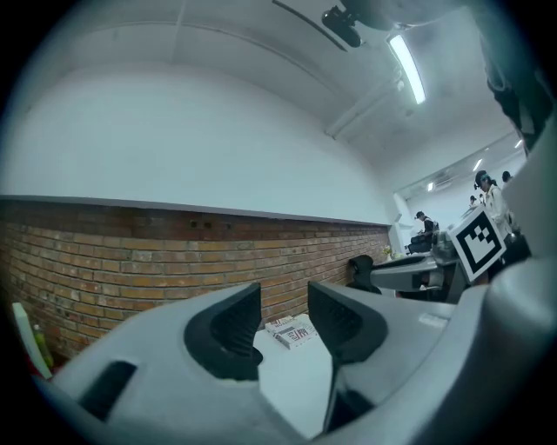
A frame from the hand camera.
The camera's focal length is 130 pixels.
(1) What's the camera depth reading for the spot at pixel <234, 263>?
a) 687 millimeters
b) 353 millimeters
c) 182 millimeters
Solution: a
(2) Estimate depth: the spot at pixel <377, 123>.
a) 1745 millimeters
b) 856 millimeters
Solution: a
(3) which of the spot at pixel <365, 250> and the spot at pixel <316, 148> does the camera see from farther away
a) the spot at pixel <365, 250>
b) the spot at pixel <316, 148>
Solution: a
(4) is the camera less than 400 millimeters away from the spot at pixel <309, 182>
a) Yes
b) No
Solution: b
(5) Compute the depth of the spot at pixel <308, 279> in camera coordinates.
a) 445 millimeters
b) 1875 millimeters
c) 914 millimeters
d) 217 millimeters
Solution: c
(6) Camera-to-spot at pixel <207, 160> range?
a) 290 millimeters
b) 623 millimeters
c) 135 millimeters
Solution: b
